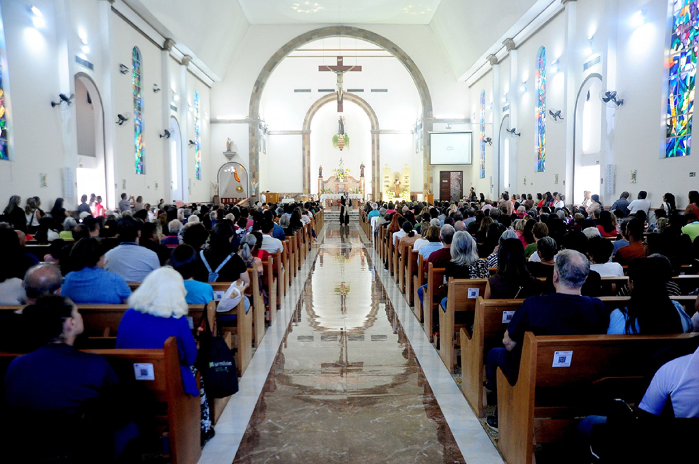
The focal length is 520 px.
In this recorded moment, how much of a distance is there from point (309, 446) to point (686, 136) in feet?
27.4

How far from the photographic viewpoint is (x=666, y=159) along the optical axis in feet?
29.3

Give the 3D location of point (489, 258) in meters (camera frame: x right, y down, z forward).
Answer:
(1.23, 0.23, 4.59)

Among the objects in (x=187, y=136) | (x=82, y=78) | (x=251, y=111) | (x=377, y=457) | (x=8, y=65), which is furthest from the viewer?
(x=251, y=111)

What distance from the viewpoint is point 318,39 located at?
851 inches

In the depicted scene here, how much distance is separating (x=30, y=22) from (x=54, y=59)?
860mm

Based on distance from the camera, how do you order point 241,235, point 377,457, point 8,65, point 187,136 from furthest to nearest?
point 187,136 > point 8,65 > point 241,235 > point 377,457

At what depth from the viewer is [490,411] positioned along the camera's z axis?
331 cm

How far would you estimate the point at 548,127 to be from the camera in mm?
13891

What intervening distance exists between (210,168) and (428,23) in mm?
10610

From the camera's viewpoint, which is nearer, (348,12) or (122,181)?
(122,181)

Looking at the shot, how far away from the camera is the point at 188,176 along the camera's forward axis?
18.1 m

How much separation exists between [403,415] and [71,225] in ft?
14.8

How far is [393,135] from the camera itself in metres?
27.1

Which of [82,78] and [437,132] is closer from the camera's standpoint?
[82,78]

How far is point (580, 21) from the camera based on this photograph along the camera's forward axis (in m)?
11.8

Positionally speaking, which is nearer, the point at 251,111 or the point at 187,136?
the point at 187,136

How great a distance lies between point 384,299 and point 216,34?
562 inches

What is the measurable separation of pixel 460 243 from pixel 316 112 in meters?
24.2

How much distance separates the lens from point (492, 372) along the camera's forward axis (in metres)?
2.99

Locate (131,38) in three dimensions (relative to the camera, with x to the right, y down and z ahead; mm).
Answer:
(-5479, -4879, 13195)

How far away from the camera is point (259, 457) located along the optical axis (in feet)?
8.98

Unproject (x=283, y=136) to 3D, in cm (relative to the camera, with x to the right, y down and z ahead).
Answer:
(-339, -492, 2692)
